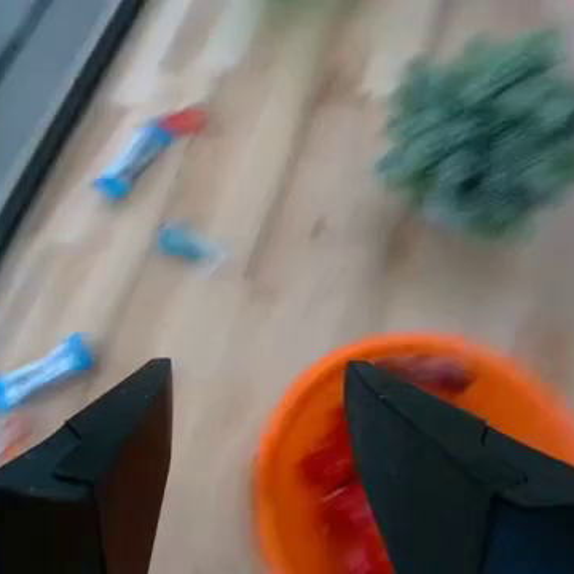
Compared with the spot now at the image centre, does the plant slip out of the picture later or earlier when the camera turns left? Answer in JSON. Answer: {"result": "earlier"}
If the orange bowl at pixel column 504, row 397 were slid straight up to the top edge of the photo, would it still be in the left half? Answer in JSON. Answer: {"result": "no"}
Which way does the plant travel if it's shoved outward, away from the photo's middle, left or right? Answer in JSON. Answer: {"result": "right"}
